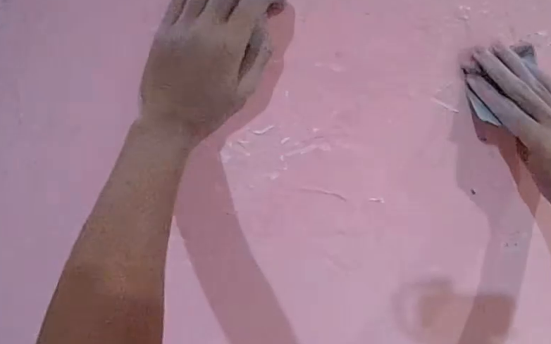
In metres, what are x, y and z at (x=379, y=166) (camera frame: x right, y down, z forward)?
(0.101, -0.007, 0.416)

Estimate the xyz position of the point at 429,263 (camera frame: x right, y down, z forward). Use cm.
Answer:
(17.3, 10.2, 45.8)

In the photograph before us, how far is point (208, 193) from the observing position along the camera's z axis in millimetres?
417

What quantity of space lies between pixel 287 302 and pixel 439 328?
8.01 inches

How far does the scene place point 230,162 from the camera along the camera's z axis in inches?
16.07

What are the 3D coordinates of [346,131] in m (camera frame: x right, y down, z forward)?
(0.065, -0.039, 0.402)

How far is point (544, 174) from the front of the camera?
33.9cm

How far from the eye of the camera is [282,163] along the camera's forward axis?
411 mm

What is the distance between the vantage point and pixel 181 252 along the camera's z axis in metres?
0.439

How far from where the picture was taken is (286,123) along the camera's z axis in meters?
0.399

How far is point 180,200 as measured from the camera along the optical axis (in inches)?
16.40

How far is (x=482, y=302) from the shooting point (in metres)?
0.485

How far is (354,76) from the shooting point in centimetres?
38.7
